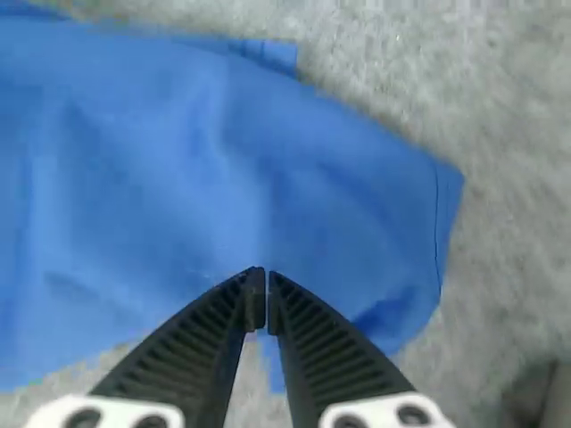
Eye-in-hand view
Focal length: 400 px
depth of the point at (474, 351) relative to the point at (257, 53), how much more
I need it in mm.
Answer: 37
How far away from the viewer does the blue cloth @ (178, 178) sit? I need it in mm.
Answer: 156
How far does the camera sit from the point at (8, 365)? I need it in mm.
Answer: 173
